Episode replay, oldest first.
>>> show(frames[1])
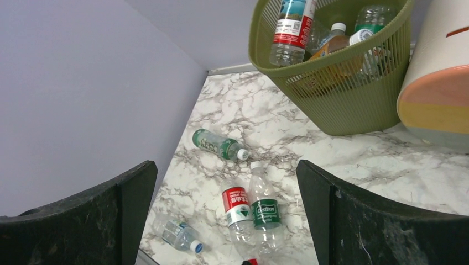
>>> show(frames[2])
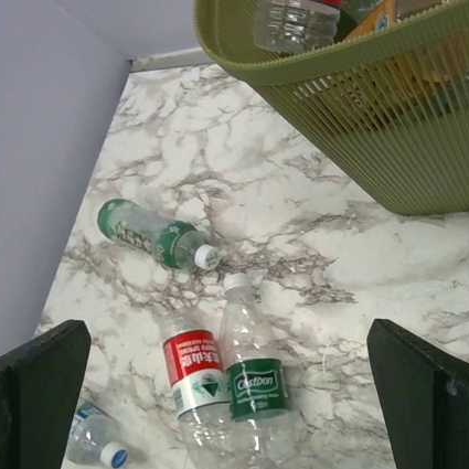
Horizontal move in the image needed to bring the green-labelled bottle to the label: right.
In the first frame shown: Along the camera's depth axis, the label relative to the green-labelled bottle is closer.
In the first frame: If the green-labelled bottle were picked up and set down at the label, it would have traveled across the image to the right.
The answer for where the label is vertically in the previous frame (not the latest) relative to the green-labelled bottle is up.
